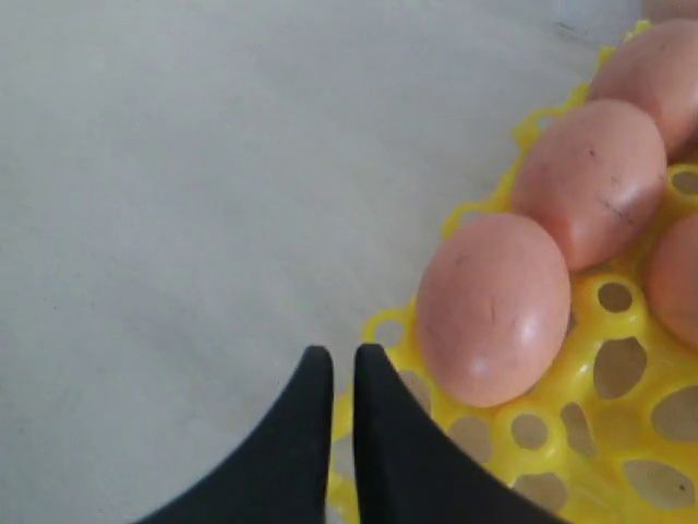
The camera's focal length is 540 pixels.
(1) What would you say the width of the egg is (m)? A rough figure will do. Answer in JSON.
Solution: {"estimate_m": 0.04}
